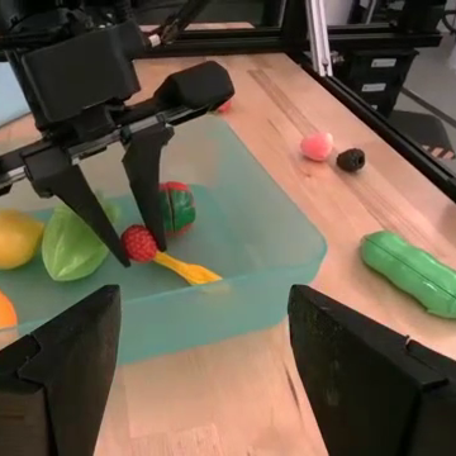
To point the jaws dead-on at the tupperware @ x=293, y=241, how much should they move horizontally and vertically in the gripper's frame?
right: 73 millimeters, down: 45 millimeters
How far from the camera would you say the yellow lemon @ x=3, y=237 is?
283 millimeters
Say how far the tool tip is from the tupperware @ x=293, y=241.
184 millimeters
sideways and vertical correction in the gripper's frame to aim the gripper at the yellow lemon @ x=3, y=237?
left: 126 millimeters, down: 45 millimeters
